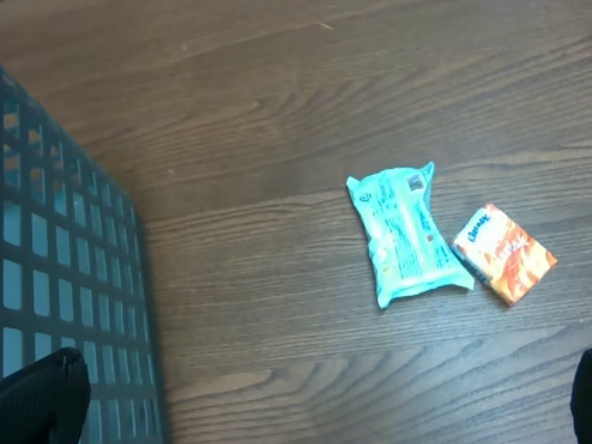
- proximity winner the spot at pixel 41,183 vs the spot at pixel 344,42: The spot at pixel 41,183
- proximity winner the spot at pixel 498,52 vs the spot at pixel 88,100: The spot at pixel 498,52
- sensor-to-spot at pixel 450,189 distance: 43.0 cm
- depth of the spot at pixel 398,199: 40.8 cm
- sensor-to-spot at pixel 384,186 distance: 42.2 cm
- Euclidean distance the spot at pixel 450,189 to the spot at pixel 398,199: 6.1 cm
